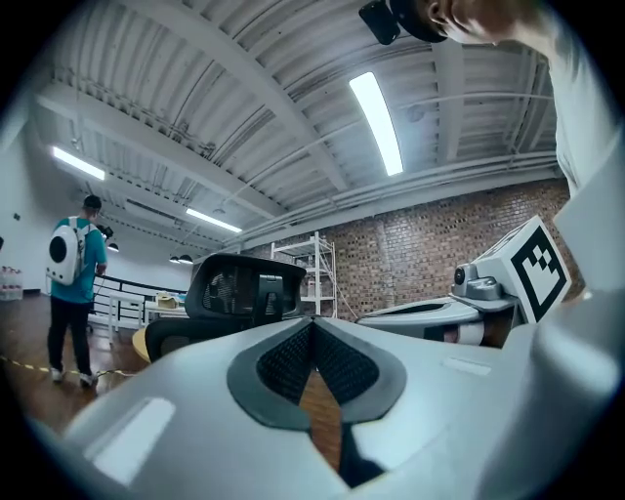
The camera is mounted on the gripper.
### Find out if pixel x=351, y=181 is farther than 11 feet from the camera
No.

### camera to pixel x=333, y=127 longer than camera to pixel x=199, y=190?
No.

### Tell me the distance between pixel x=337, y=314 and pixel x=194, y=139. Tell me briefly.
About 11.5 feet apart.

